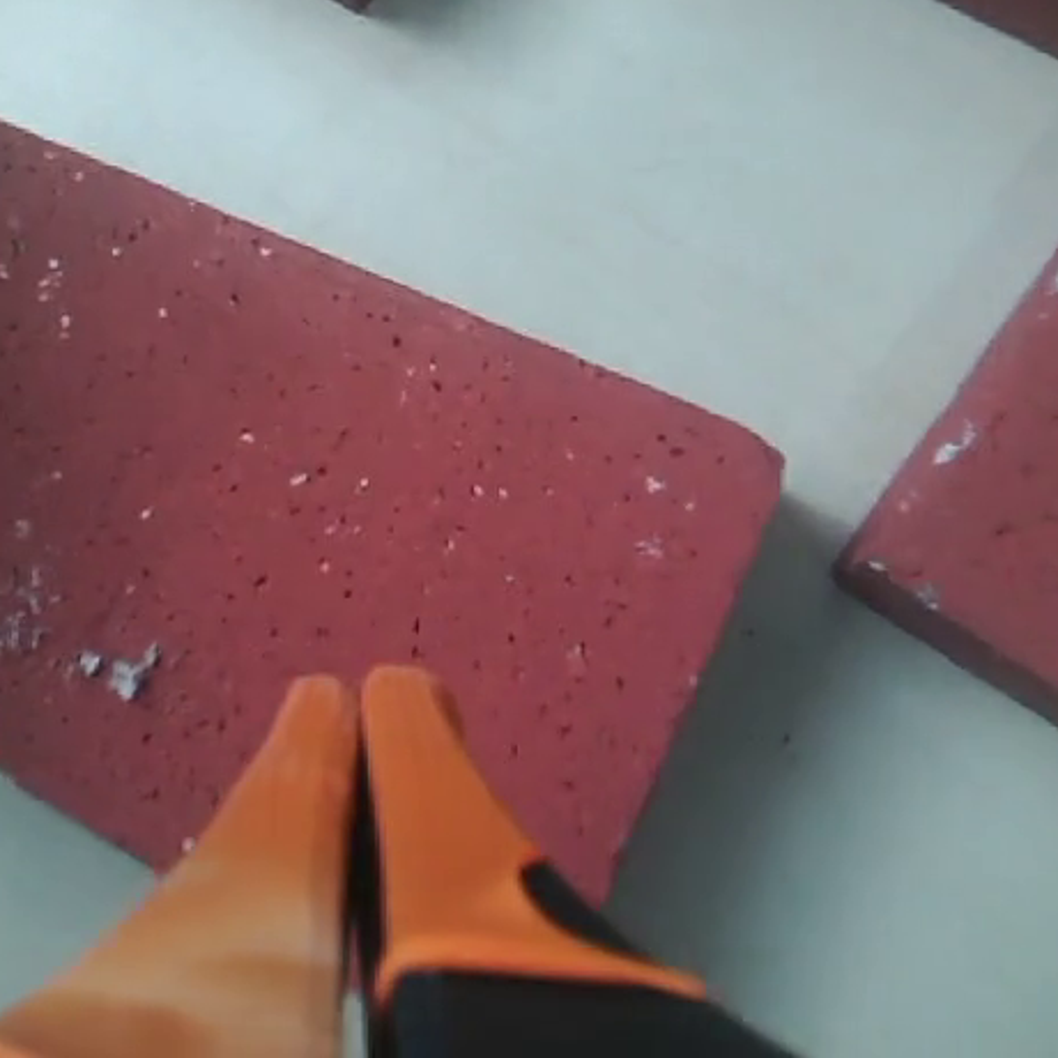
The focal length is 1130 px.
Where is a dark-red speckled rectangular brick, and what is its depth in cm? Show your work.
Position in the image: (3, 419)
Endpoints: (56, 804), (288, 243)
Span in the image = √((288 − 56)² + (804 − 243)²) = 607 px
True span ≈ 11.7 cm
Depth = focal length × true span ÷ span in the image = 1130 × 11.7 ÷ 607 = 21.8 cm
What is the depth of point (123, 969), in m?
0.067
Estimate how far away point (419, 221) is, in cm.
27.3
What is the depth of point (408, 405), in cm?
21.6
